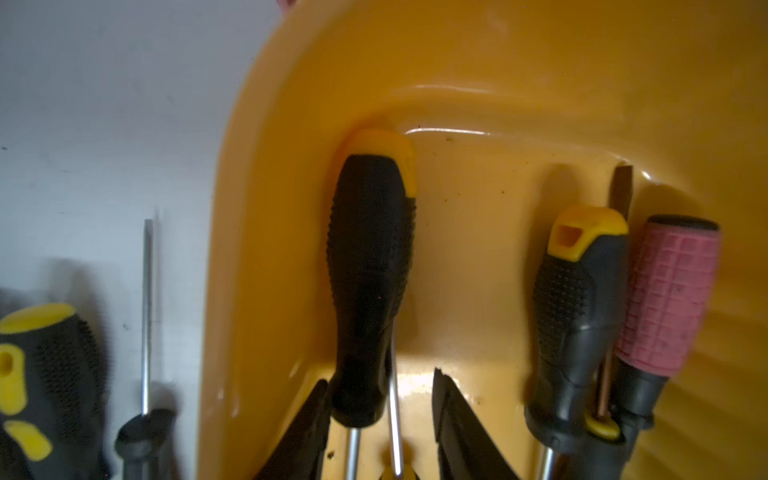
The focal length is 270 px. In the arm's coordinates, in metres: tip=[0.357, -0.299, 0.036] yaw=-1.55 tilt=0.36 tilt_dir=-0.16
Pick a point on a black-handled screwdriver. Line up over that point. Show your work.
Black-handled screwdriver: pixel (374, 197)
Spot straight below the gripper: (382, 387)
Error right in the picture ≈ -0.003 m
Error up in the picture ≈ 0.062 m
Picture right, in the arm's axes = (cos(yaw), sin(yaw)) = (cos(-1.55), sin(-1.55)) = (0.021, -1.000)
Picture up, in the arm's axes = (-sin(yaw), cos(yaw)) = (1.000, 0.021)
Move = error right × picture right + error up × picture up = -0.003 × (0.021, -1.000) + 0.062 × (1.000, 0.021) = (0.062, 0.004) m
New position = tip + move = (0.357, -0.299) + (0.062, 0.004) = (0.419, -0.295) m
Distance to move = √(0.062² + 0.004²) = 0.062 m
Already lined up (within 0.02 m)? 0.062 ≥ 0.02, so no
